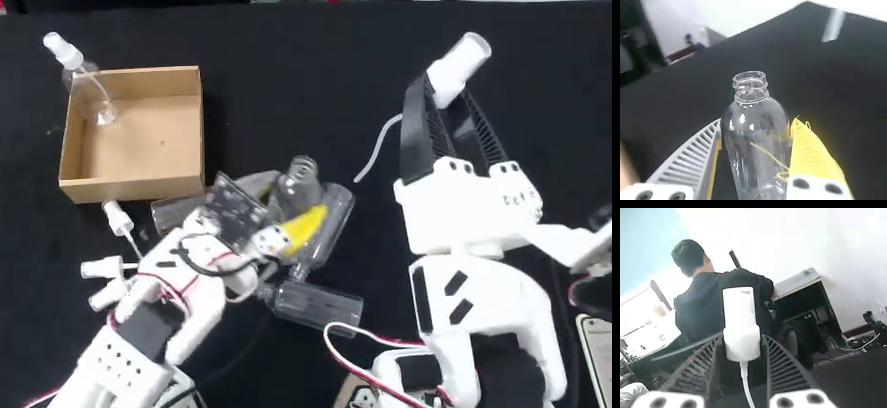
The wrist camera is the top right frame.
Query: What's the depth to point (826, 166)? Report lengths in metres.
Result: Around 0.089 metres.
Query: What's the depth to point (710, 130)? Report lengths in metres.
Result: Around 0.116 metres.
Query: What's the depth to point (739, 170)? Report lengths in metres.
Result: Around 0.126 metres.
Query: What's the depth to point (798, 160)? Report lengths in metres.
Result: Around 0.095 metres.
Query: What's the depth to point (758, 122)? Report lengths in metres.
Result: Around 0.114 metres.
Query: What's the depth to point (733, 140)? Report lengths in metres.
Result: Around 0.118 metres.
